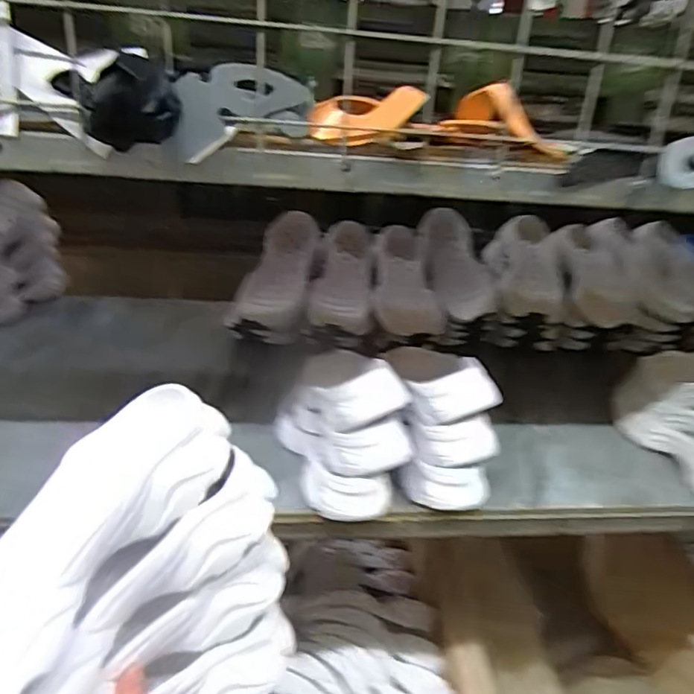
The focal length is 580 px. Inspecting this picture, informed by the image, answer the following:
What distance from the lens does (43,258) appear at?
108.9 cm

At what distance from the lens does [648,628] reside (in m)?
1.146

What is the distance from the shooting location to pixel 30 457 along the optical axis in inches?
27.78

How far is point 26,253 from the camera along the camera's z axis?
108.0 centimetres

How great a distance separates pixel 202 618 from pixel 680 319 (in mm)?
986

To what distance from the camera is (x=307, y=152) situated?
1.572ft

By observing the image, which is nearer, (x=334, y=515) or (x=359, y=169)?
(x=359, y=169)

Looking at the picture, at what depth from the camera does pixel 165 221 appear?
80.50 inches

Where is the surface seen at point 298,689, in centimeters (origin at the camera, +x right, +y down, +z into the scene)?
(-7.2, 51.4, 87.3)

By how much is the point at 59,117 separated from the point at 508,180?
1.204ft

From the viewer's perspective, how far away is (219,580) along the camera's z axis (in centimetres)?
38.6

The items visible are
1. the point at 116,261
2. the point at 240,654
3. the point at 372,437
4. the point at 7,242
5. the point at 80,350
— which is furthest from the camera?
the point at 116,261

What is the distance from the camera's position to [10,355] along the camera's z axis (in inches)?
36.35

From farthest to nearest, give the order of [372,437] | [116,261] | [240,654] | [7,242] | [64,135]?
[116,261]
[7,242]
[372,437]
[64,135]
[240,654]

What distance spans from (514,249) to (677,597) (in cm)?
75.0

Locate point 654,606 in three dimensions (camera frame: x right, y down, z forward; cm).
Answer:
(60.7, 51.3, 114.8)

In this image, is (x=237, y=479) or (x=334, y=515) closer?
(x=237, y=479)

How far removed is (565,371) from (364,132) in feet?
2.510

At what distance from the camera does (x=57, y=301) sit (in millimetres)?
1075

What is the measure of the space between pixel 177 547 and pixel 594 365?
91.3 cm

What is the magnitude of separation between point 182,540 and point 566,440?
0.614 meters

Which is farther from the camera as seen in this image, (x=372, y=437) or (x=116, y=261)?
(x=116, y=261)

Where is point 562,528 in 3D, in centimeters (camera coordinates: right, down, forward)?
(25.4, 21.4, 68.5)
